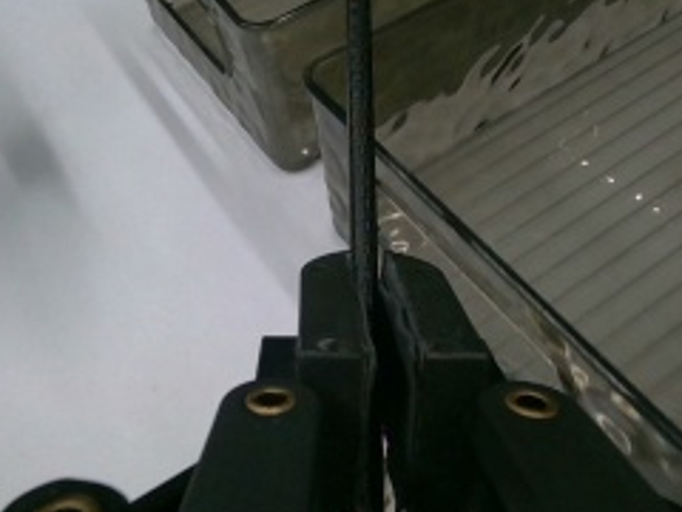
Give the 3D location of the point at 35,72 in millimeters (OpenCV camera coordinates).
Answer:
(-168, -101, 329)

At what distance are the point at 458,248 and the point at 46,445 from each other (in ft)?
0.513

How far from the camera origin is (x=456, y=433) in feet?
0.246

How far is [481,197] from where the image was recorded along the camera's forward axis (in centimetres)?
24.9

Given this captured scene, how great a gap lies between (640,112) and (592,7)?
0.048m

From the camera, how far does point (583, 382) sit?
139mm

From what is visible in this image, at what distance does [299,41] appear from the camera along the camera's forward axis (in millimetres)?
212

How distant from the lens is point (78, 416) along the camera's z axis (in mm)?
213

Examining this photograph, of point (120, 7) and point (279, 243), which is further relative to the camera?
point (120, 7)

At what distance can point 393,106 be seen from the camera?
22.5cm

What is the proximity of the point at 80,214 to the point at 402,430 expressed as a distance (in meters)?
0.228

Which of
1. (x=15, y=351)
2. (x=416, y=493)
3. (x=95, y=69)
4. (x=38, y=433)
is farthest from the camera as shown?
(x=95, y=69)

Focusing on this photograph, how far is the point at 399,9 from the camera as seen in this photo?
0.229 m

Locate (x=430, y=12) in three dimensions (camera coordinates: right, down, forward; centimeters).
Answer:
(2.9, -8.0, 20.5)

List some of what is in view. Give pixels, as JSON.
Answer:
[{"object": "chopstick", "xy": [359, 86]}]

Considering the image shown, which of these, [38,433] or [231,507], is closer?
[231,507]

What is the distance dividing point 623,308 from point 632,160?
0.227 ft

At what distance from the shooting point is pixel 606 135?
262mm
